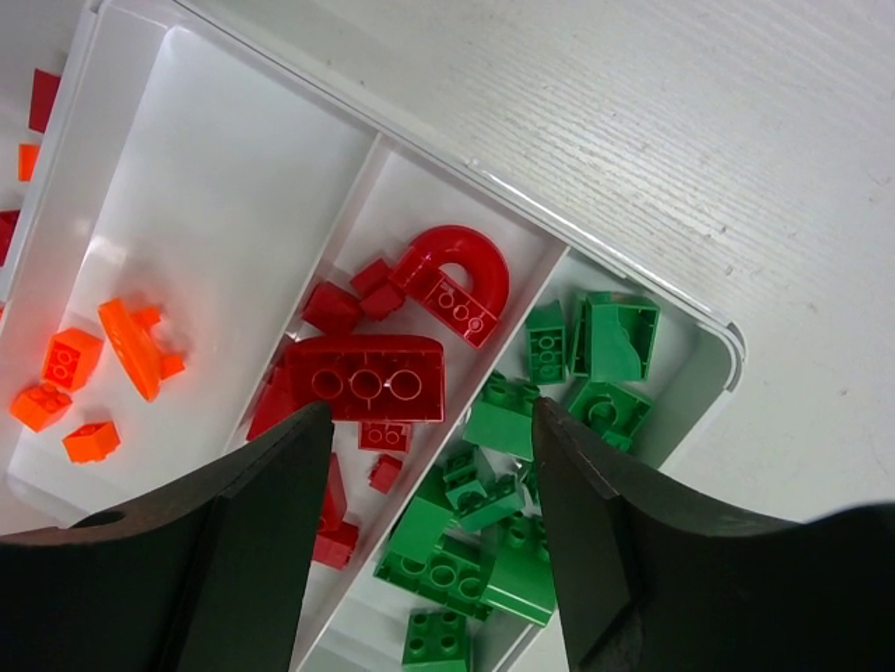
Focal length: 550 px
If this photo were printed across a two-page spread, which page would the white plastic tray at pixel <210, 185> be on, right or left?
(A) right (B) left
=> B
Taking horizontal pixel position as a number rising toward the right, does the green block at pixel <546, 322> score higher than the red plastic flower-printed brick at pixel <374, 377>?
(A) yes (B) no
=> A
If air were blown at the white plastic tray at pixel <210, 185> from the photo's middle outward, which way would the white plastic tray at pixel <210, 185> be pushed, right or left?
(A) left (B) right
=> A
Is it wrong to say that the green block at pixel <546, 322> sits left of the red plastic flower-printed brick at pixel <374, 377> from the camera's point of view?
(A) no (B) yes
=> B
